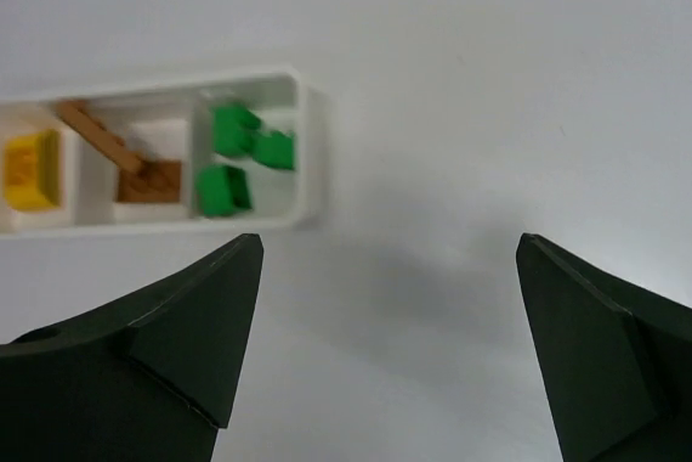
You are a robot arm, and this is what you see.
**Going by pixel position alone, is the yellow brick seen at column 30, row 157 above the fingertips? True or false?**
True.

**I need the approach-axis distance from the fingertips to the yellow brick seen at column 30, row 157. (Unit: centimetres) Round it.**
Something like 17 cm.

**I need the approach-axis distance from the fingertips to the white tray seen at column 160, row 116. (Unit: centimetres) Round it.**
Something like 19 cm.

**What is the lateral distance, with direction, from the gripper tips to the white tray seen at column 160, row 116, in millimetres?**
For the white tray seen at column 160, row 116: 172 mm left.

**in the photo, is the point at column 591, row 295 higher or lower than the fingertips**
In the photo, the point at column 591, row 295 appears lower than the fingertips.

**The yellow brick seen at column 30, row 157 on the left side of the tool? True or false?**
true

